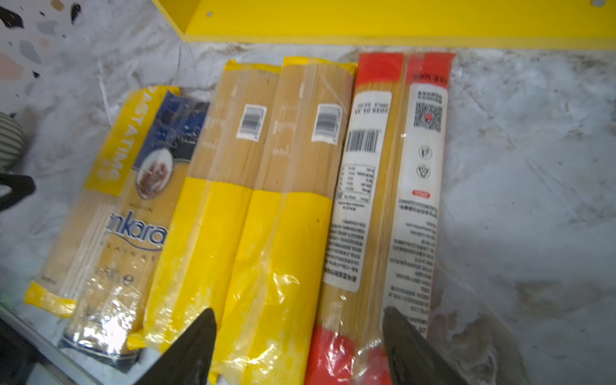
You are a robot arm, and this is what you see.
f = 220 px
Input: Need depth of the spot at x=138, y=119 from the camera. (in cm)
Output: Estimated at 27.3 centimeters.
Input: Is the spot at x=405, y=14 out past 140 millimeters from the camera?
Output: Yes
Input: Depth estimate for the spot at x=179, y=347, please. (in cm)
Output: About 7.0 centimeters from the camera.
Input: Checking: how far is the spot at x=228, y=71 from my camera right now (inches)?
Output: Its depth is about 10.2 inches.
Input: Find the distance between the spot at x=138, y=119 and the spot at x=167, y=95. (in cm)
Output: Approximately 4.8 centimeters.
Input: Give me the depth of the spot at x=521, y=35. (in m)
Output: Looks like 0.208 meters.
